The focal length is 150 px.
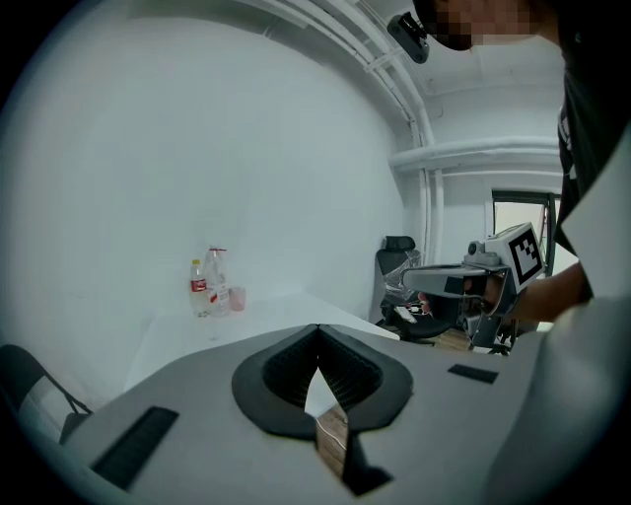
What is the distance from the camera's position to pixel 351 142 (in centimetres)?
109.9

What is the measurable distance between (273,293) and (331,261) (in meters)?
0.474

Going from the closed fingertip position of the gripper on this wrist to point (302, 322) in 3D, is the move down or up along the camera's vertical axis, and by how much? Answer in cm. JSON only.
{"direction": "down", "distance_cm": 23.7}

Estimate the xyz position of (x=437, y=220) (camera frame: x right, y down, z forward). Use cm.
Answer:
(141.3, -35.8, 141.8)

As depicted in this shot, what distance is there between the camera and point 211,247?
23.15 inches

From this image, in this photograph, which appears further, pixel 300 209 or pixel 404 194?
pixel 404 194

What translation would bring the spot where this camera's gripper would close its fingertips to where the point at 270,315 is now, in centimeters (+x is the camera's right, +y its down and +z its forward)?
(-20.5, 23.1, 50.6)

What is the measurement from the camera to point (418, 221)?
1.751 m

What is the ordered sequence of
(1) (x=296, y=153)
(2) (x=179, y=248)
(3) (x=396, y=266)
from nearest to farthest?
(2) (x=179, y=248)
(1) (x=296, y=153)
(3) (x=396, y=266)

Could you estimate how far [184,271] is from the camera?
0.518 metres

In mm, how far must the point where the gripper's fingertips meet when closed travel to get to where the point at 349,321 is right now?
552

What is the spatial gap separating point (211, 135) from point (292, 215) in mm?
592

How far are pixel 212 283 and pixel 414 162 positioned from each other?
83.29 inches

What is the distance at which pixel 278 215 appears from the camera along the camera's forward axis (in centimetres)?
78.3

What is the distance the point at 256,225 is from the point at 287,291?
0.420 m

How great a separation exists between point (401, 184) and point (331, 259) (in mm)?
1652

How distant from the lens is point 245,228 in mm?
679

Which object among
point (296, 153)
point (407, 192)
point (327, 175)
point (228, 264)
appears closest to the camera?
point (228, 264)

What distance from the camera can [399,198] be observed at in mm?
1787

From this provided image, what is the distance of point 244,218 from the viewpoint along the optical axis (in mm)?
670

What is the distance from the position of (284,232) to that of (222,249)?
33.6 centimetres

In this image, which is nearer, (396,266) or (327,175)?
(327,175)

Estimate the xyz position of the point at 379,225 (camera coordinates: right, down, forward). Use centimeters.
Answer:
(66.5, -27.0, 146.1)

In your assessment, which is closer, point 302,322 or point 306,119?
point 302,322

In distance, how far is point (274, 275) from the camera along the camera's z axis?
2.636 ft

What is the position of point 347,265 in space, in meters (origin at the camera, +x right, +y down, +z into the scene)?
(0.266, 0.119, 1.198)

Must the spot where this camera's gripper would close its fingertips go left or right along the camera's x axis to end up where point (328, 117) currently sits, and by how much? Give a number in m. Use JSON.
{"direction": "right", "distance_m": 0.099}
